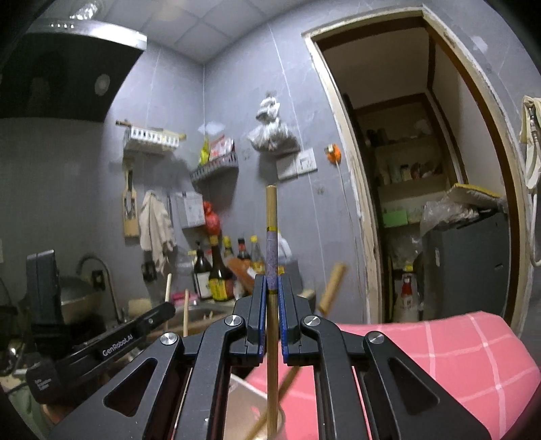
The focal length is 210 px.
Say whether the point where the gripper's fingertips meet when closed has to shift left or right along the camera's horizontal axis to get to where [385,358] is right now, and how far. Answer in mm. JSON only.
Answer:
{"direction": "right", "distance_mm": 40}

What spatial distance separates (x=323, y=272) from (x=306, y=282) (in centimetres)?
8.7

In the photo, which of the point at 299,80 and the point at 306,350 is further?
the point at 299,80

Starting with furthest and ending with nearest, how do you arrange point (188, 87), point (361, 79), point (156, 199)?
1. point (361, 79)
2. point (188, 87)
3. point (156, 199)

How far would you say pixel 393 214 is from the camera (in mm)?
1585

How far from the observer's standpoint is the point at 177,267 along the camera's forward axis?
883 mm

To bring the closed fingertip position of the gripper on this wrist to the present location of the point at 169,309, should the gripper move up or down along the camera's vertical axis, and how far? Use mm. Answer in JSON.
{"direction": "down", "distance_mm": 54}

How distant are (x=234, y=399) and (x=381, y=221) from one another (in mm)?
1556

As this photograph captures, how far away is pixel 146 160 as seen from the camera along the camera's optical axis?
824 millimetres

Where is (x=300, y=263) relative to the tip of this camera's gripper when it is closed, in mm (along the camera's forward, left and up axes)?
(695, -127, -111)

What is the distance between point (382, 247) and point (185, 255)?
50.03 inches

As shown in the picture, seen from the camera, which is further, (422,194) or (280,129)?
(422,194)

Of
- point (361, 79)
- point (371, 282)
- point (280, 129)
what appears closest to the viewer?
point (371, 282)

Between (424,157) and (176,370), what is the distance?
2.192 metres

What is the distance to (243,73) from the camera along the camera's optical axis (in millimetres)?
960

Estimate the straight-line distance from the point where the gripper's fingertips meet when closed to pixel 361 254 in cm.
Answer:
66.0

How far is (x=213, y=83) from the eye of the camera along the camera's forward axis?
1.107 metres

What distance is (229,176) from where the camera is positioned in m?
1.023

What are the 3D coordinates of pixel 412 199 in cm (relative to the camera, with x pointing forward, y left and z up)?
(160.6, -134.8, 25.5)

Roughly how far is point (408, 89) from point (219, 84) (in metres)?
1.769

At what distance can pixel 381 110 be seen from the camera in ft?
5.424

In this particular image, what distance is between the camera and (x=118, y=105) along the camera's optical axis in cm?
68.5

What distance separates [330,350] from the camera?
0.062 m

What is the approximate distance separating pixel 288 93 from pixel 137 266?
100.8cm

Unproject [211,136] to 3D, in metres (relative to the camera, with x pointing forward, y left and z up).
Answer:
(1.103, 0.333, 0.523)

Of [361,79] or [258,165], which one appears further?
[361,79]

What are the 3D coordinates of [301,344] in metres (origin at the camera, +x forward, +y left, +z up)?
(0.071, -0.013, -0.046)
